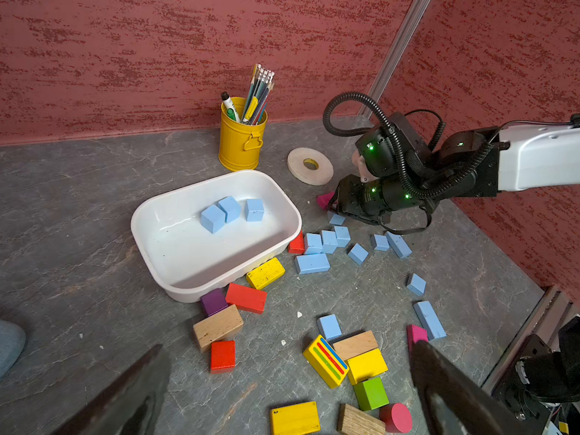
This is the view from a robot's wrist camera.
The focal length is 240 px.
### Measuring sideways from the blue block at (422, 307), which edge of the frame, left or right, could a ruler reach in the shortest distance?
right

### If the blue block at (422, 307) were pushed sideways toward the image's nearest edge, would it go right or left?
right

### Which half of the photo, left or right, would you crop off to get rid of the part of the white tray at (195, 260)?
left

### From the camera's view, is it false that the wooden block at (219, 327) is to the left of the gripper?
no

